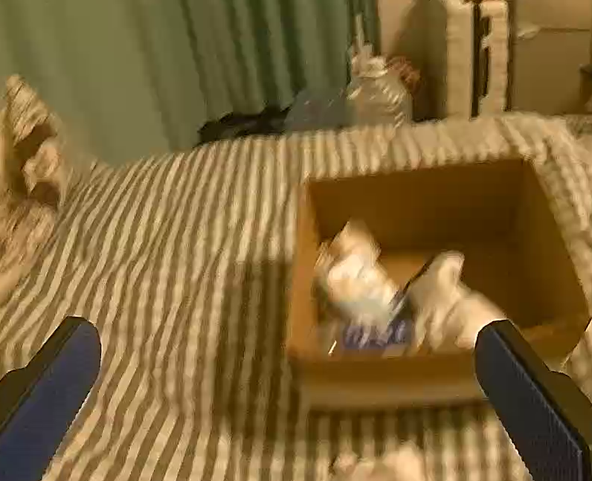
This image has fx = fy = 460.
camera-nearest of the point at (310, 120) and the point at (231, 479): the point at (231, 479)
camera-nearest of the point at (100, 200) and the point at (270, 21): the point at (100, 200)
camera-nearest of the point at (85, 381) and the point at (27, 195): the point at (85, 381)
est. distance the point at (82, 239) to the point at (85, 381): 50 cm
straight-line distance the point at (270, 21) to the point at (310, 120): 63 cm
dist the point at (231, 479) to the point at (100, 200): 45 cm
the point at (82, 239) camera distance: 55 cm
